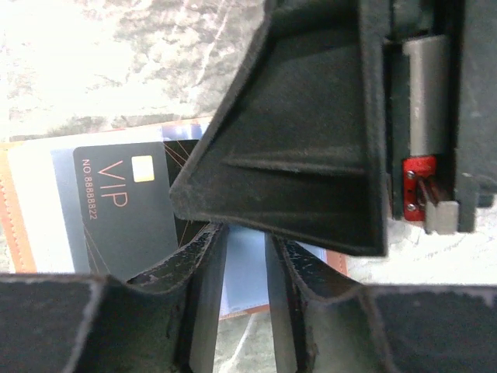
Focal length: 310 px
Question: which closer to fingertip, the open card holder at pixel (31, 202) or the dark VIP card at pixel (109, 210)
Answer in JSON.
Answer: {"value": "dark VIP card"}

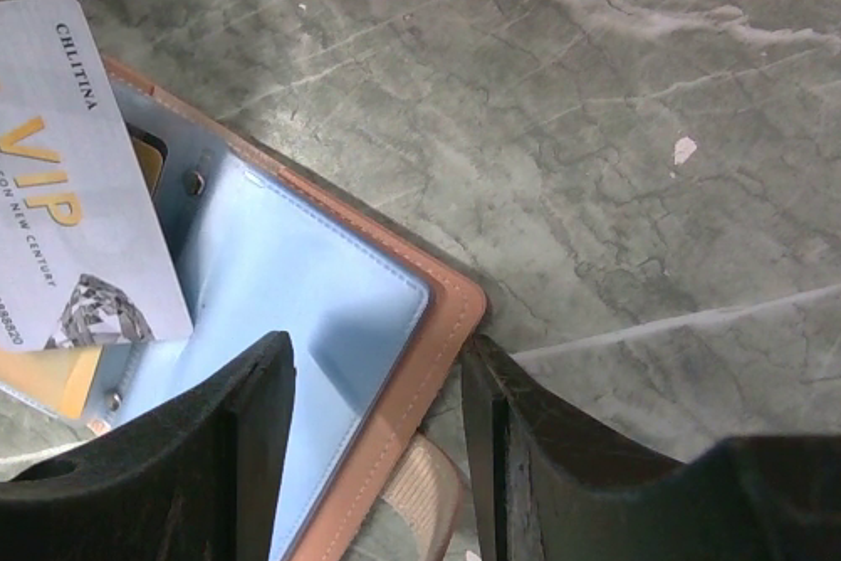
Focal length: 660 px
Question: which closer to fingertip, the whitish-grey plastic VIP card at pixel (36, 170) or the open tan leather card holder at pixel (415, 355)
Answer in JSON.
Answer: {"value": "open tan leather card holder"}

